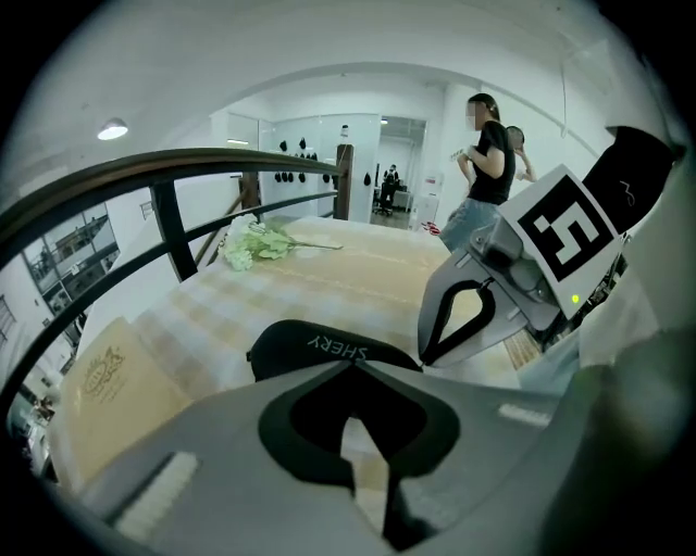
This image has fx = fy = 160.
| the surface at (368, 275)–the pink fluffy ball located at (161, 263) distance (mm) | Not in the image |
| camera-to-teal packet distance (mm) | Teal packet not found |
